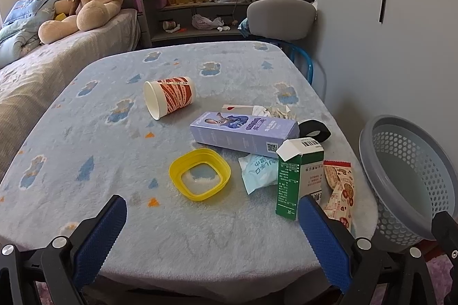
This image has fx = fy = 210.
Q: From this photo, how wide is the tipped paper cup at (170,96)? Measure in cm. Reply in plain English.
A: The real-world width of the tipped paper cup at (170,96) is close to 6.1 cm.
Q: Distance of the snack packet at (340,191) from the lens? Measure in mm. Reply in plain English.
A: The snack packet at (340,191) sits 207 mm from the camera.
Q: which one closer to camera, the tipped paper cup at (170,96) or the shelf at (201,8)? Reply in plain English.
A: When the tipped paper cup at (170,96) and the shelf at (201,8) are compared by distance to the camera, the closer is the tipped paper cup.
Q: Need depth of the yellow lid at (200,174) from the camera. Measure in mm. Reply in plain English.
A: The yellow lid at (200,174) appears at a camera distance of 286 mm.
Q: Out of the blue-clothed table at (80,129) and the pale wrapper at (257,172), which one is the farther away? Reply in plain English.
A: Between the pale wrapper at (257,172) and the blue-clothed table at (80,129), the one that lies farther from the camera is the blue-clothed table.
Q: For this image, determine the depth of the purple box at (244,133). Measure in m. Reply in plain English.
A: The range from the camera to the purple box at (244,133) is 0.257 m.
